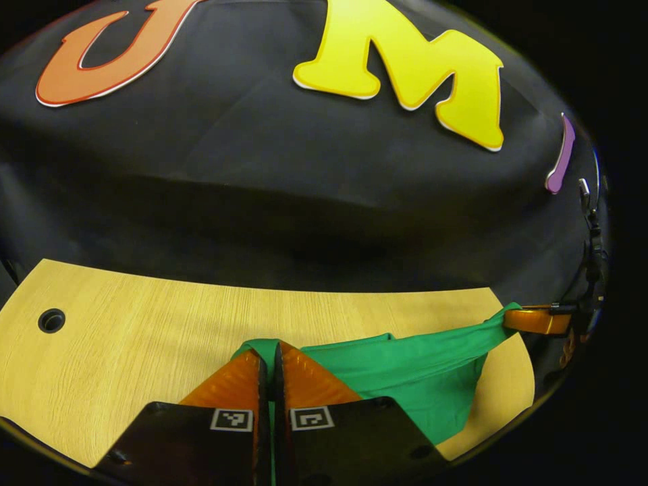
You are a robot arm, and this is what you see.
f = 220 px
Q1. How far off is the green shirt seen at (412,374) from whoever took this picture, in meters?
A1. 0.207 meters

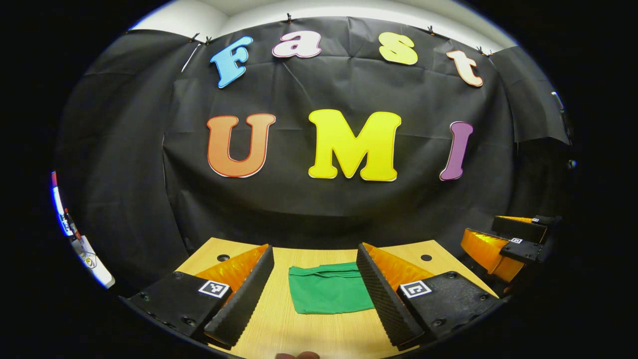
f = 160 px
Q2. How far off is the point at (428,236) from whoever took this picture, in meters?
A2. 0.601 meters

